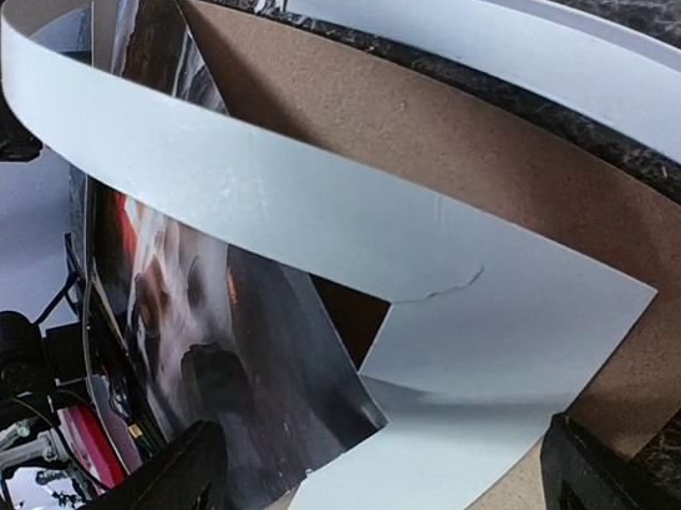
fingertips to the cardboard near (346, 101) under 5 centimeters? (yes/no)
no
